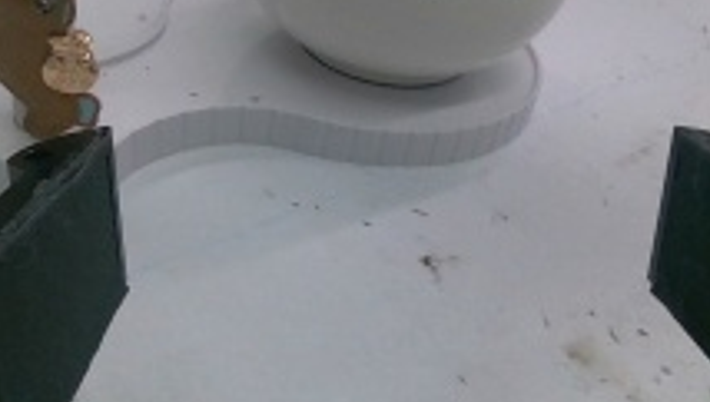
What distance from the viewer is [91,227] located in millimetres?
93

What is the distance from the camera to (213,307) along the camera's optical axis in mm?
200

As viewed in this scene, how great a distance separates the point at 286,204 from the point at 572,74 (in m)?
0.192

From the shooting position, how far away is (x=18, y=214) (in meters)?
0.077

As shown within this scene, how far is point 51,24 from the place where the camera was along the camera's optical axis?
0.203 m

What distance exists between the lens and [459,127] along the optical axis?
27.4cm

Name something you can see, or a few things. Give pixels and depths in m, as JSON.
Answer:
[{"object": "charm", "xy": [24, 41], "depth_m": 0.204}]

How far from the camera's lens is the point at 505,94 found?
0.996 ft

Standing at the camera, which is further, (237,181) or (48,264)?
(237,181)

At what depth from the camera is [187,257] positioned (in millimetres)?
212

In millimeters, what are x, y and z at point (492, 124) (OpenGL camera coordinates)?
(54, 30, -284)

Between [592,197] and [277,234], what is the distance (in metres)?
0.126

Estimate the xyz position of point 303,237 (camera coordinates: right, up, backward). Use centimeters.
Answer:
(-1.7, -1.1, -22.9)

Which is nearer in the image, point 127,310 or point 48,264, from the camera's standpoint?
point 48,264

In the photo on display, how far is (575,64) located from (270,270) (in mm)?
230

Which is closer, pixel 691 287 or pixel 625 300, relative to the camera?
pixel 691 287

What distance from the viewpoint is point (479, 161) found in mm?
282

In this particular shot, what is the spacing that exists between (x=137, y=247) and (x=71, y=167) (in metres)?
0.126
